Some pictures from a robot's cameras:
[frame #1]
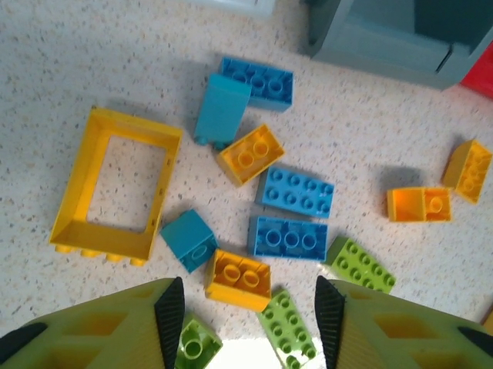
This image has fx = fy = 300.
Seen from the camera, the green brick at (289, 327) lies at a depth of 9.8 in.
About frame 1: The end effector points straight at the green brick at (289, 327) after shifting 1.3 in right and 5.8 in down.
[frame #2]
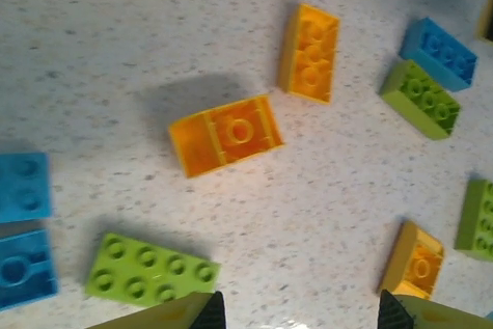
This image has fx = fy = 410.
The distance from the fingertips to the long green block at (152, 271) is 5.6 in.
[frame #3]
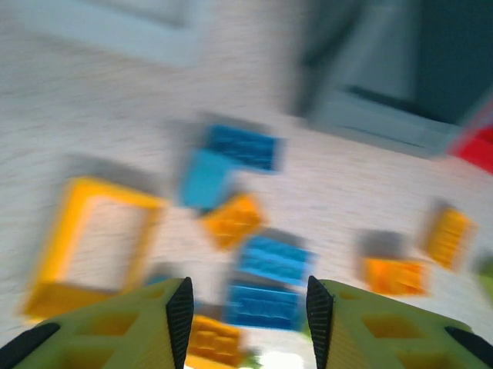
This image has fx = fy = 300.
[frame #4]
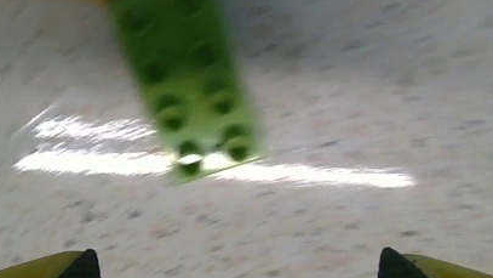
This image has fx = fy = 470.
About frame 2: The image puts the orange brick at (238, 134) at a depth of 8.7 in.
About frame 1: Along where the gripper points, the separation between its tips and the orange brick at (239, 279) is 4.1 in.
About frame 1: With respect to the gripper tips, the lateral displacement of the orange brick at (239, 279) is 0.3 in left.
